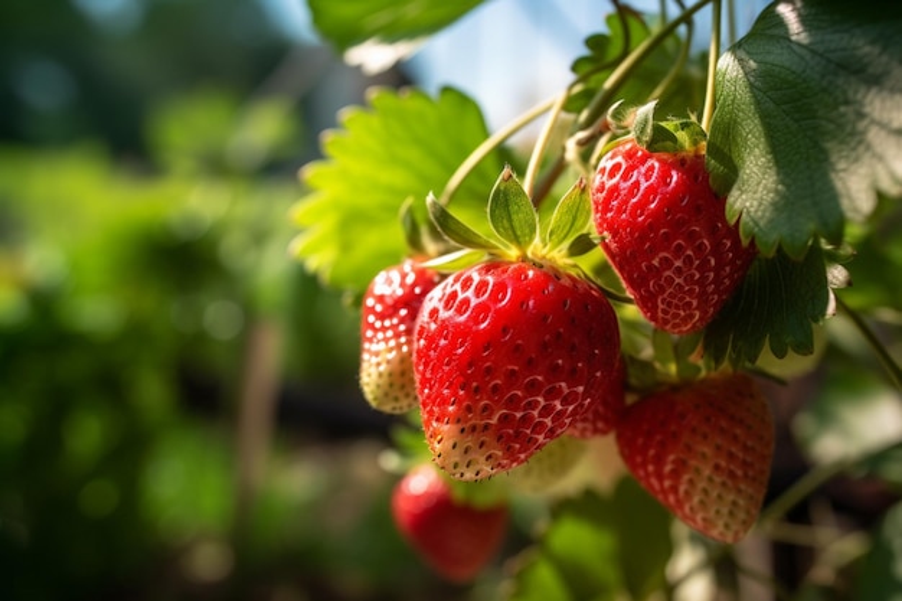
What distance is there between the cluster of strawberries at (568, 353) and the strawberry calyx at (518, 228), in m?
Approximately 0.024m
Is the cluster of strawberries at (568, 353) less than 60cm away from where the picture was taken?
Yes
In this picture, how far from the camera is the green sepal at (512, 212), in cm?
Approximately 23.1cm
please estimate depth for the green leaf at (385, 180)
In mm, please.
Approximately 308mm
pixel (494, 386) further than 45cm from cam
No
